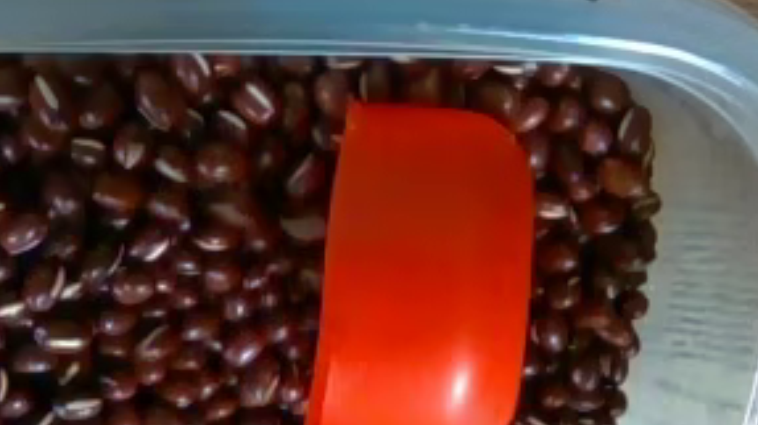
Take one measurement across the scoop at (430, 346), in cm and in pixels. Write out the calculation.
Real span ~ 2.7 cm
Edge pixels: (321, 332), (520, 358)
Span in the image = sqrt((520 - 321)**2 + (358 - 332)**2) = 201 px
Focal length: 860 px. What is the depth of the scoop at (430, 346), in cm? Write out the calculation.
Depth = focal length * real span / span in the image = 860 * 2.7 / 201 = 11.6 cm
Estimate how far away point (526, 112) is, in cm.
13.4
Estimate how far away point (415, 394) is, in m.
0.112
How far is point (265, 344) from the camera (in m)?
0.138
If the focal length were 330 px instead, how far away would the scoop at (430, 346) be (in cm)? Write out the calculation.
Depth = focal length * real span / span in the image = 330 * 2.7 / 201 = 4.4 cm
